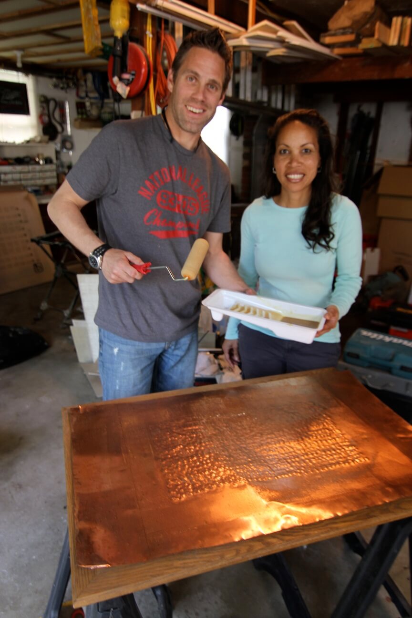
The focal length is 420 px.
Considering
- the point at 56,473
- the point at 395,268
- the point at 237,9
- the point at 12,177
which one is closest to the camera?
the point at 56,473

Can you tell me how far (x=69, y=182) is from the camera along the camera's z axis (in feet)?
4.17

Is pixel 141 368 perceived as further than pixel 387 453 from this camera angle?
Yes

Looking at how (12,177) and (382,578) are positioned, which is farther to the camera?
(12,177)

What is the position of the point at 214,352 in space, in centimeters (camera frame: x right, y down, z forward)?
(6, 28, 277)

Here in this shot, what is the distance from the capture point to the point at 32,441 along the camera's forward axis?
2.49 metres

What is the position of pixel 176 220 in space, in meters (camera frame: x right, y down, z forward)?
(-0.10, -0.30, 1.41)

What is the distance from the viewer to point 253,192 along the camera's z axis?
14.1 feet

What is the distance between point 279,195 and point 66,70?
18.7ft

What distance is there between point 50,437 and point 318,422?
1.84 meters

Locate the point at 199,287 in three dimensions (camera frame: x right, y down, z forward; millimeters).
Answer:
(-26, -84, 1681)

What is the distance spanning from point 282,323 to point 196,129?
69 centimetres

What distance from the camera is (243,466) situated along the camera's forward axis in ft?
3.51

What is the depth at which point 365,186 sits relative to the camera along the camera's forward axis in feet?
16.1

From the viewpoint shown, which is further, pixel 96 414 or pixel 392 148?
pixel 392 148

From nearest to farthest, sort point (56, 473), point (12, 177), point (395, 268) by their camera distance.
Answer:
1. point (56, 473)
2. point (395, 268)
3. point (12, 177)

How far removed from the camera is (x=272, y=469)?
1.06m

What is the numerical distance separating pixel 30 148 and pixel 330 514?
20.6 ft

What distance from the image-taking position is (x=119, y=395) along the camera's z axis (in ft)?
4.77

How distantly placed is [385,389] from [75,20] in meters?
3.95

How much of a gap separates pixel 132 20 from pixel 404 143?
3.71 metres

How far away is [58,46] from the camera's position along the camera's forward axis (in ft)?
15.8

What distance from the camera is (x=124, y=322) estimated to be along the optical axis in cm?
139
